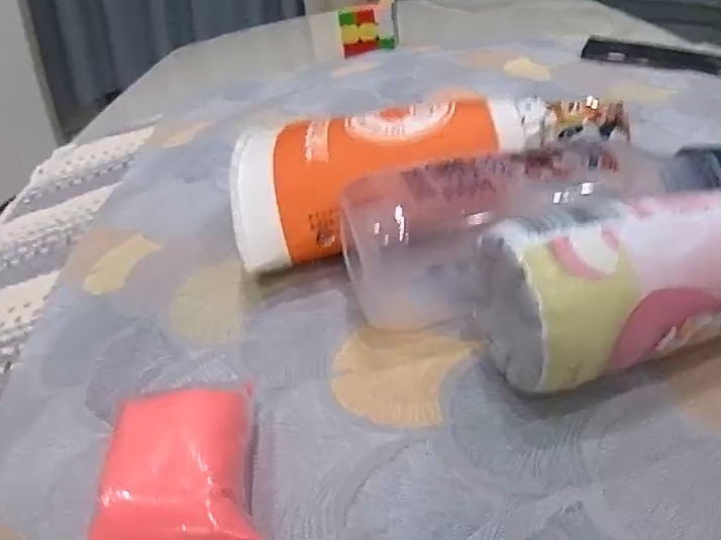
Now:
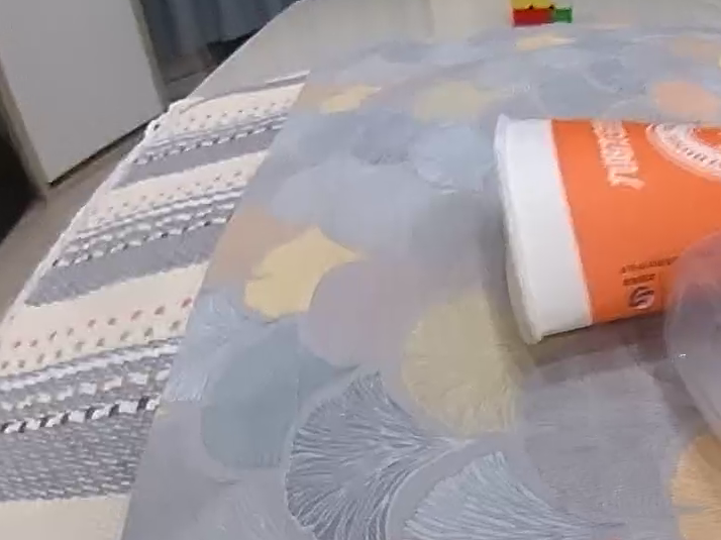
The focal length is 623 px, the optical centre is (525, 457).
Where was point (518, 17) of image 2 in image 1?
[348, 50]
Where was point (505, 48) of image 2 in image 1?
[320, 78]
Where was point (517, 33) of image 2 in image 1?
[339, 64]
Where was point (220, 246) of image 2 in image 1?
[72, 256]
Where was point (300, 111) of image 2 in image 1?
[149, 148]
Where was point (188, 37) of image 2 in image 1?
[85, 88]
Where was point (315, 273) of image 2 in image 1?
[131, 262]
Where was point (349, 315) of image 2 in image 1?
[147, 286]
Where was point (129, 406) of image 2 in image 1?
out of view
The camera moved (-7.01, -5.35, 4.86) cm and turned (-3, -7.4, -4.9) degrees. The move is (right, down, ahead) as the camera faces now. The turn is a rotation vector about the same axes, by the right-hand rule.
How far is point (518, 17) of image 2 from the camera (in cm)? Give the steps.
In image 1: (348, 50)
Lens distortion: too large to triangulate
Depth ~ 45.7 cm
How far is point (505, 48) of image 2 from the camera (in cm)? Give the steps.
In image 1: (320, 78)
Lens distortion: too large to triangulate
Depth ~ 36.8 cm
